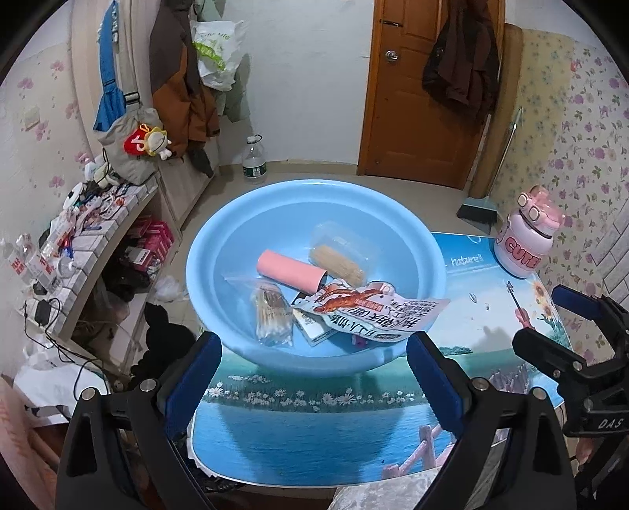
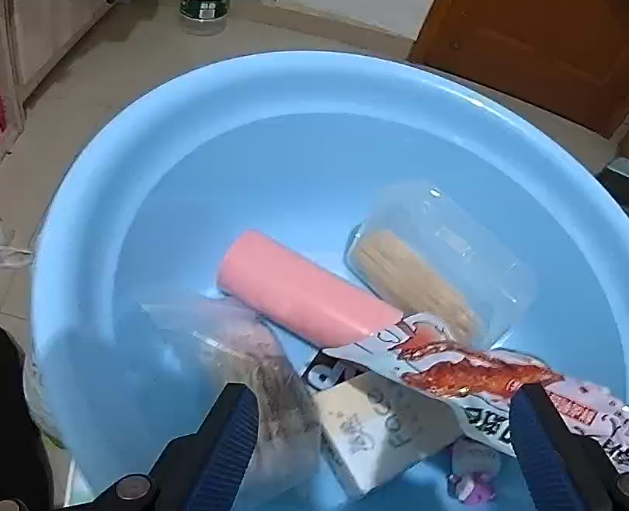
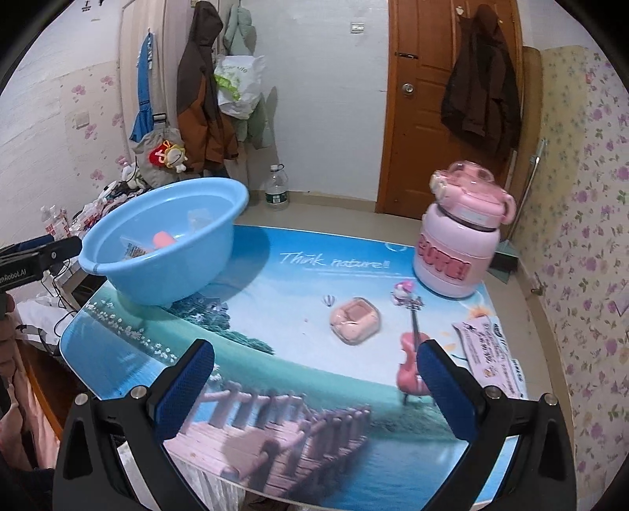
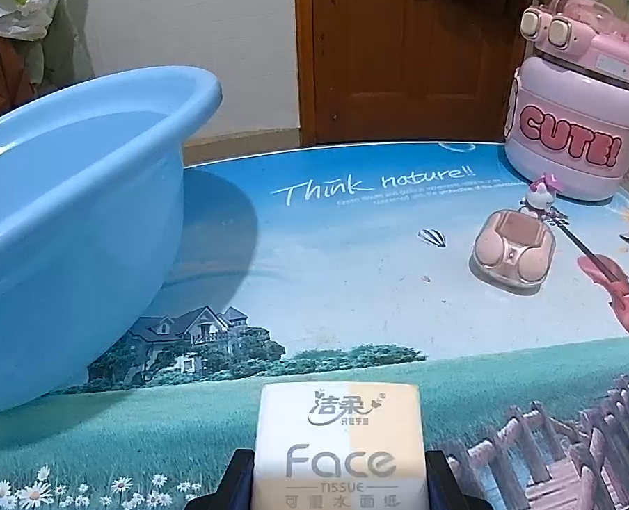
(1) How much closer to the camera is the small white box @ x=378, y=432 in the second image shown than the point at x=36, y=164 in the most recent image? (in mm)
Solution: 75 mm
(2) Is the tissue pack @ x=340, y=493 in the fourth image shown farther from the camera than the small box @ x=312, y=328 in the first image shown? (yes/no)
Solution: no
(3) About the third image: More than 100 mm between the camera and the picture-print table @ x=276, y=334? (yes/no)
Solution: yes
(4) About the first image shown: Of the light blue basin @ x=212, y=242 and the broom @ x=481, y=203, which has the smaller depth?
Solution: the light blue basin
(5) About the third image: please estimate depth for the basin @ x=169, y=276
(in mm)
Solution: 212 mm
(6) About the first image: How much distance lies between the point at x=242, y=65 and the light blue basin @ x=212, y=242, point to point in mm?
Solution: 1449 mm
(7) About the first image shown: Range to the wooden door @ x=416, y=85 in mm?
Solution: 1077 mm
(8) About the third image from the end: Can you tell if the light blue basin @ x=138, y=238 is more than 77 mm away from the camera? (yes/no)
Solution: yes
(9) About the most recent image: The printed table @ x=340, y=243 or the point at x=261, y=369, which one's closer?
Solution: the point at x=261, y=369
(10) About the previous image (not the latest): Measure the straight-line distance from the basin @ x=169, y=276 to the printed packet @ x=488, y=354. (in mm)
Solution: 339 mm
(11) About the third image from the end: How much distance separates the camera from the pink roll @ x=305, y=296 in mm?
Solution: 215 mm
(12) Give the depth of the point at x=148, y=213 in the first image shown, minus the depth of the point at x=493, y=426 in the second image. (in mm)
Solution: 805 mm
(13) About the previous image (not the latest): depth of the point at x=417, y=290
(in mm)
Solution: 288 mm
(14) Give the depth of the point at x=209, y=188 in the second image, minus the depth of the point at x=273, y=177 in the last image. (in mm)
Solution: -102 mm
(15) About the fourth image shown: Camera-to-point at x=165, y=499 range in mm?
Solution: 123 mm
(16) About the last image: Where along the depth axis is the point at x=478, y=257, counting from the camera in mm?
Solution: 204 mm
